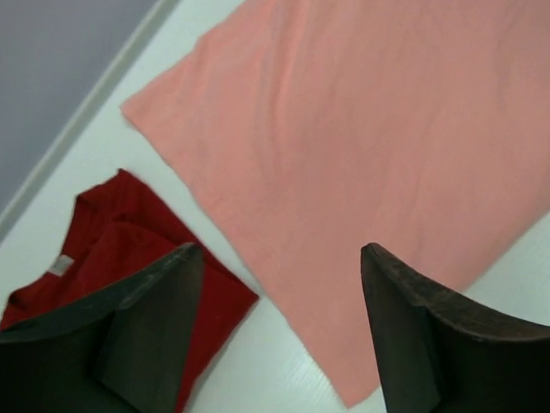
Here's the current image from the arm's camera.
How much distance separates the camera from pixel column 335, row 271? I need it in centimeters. approx. 39.5 centimeters
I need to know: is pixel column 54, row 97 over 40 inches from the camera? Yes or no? no
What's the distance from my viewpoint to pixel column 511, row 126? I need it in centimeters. approx. 37.0 centimeters
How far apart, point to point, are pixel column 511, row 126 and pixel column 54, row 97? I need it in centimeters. approx. 54.2 centimeters
